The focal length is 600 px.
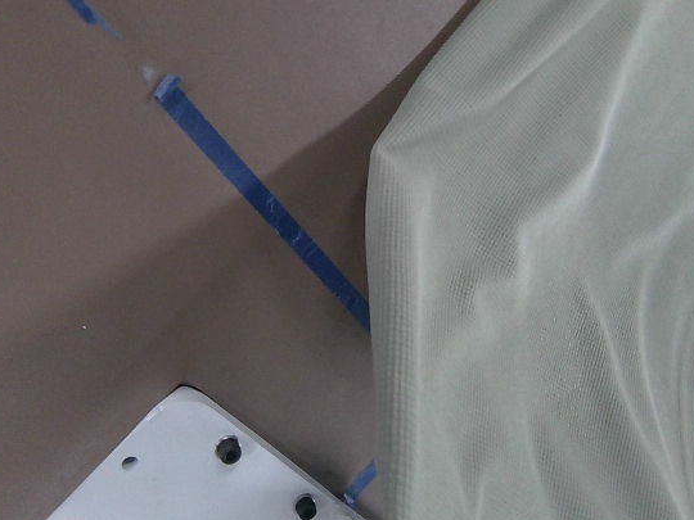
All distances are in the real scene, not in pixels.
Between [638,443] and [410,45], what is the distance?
27.7 centimetres

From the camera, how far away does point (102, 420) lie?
10.27 inches

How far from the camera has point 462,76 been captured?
0.280 metres

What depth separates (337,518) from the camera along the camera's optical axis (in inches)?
12.33

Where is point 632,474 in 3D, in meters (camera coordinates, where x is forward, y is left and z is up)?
(0.362, -0.174, -0.131)

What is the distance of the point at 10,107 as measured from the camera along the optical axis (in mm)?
213

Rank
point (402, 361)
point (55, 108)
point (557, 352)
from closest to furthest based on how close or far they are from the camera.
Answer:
point (402, 361) → point (55, 108) → point (557, 352)

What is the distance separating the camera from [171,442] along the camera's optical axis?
26.3cm

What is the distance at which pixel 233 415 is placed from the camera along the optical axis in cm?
28.5

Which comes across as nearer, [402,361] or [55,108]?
[402,361]

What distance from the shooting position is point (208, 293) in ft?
0.867

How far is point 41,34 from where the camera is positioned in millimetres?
211

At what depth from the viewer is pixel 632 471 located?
36.2cm

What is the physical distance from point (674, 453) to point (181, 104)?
39.2 centimetres

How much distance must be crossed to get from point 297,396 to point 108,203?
5.10 inches

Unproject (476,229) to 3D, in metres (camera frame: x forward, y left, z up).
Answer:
(0.296, -0.064, 0.015)

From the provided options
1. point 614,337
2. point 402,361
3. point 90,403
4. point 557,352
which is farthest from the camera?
point 614,337

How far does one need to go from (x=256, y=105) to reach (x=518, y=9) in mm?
137

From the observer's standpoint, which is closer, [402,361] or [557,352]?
[402,361]

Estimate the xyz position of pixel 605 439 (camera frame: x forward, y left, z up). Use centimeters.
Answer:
(36.2, -15.7, -10.9)

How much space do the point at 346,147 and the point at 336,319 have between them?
84 mm

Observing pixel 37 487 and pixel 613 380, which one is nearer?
pixel 37 487

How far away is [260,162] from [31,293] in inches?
4.13
